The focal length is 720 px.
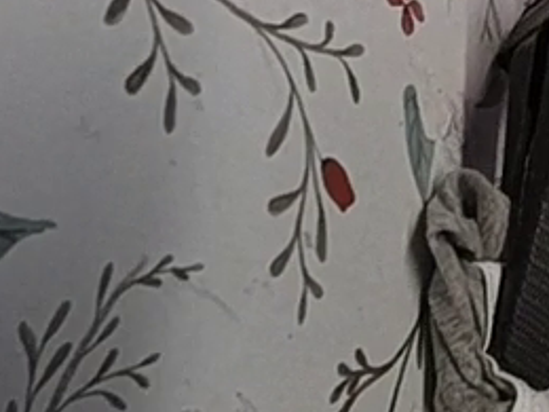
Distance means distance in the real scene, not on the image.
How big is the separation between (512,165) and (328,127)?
0.047m

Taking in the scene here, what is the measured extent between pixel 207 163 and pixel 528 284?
69 millimetres

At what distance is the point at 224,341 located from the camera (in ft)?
0.385

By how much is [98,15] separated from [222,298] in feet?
0.164

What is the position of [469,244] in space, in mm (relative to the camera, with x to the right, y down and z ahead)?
(43, 8, 155)

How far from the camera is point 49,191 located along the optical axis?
0.098 m

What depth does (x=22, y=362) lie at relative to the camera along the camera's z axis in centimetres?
9.2

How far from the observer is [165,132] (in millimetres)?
114

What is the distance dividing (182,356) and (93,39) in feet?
0.168

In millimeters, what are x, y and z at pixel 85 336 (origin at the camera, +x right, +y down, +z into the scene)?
(-27, 19, 100)

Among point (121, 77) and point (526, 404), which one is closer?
point (121, 77)

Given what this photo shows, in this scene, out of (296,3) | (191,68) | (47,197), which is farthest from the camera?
(296,3)

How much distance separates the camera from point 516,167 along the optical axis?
0.516ft

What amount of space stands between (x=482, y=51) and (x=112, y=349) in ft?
0.449

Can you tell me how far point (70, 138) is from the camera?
101mm

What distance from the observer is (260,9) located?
0.131 metres

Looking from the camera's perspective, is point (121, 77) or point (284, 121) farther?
point (284, 121)

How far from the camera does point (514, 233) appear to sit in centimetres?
14.7

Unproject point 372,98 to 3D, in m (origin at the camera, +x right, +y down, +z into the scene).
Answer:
(0.021, -0.023, 0.153)

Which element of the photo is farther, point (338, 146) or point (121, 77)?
point (338, 146)

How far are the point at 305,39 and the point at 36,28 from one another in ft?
0.189

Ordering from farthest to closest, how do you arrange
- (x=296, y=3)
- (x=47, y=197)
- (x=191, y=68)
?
1. (x=296, y=3)
2. (x=191, y=68)
3. (x=47, y=197)

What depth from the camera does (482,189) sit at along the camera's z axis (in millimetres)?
162
